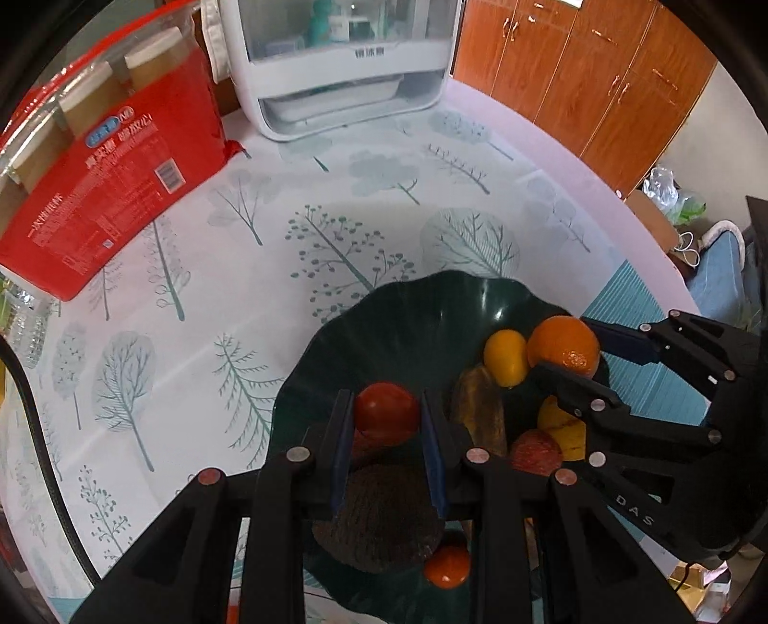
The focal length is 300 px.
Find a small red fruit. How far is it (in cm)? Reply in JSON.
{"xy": [387, 413], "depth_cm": 11.0}
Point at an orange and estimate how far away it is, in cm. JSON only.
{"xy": [564, 346], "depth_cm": 13.7}
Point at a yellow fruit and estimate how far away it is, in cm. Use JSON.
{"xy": [504, 358], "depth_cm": 16.6}
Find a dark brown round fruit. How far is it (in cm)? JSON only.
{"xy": [379, 514], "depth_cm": 10.7}
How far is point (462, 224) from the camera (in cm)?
24.0
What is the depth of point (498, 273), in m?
0.22
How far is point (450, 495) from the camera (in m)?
0.07
